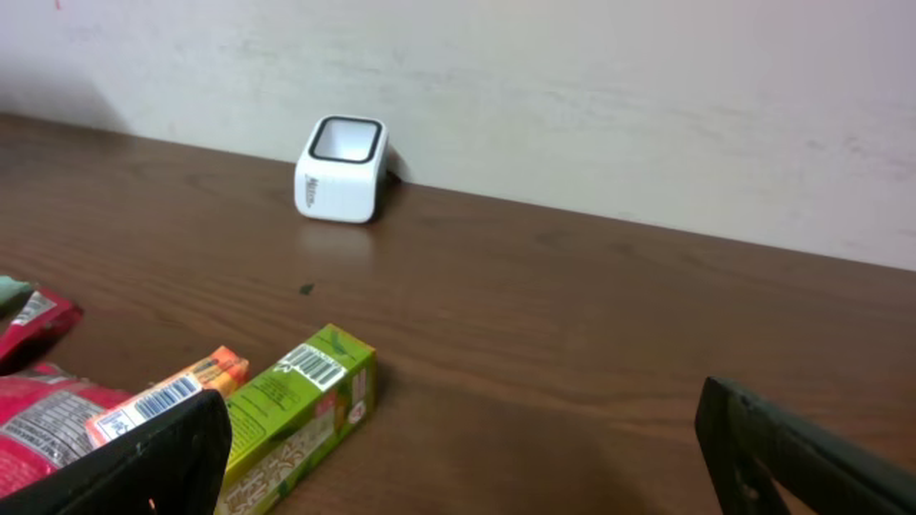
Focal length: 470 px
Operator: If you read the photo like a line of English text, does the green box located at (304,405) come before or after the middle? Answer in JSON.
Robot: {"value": "before"}
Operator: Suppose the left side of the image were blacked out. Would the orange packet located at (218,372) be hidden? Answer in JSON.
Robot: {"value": "yes"}
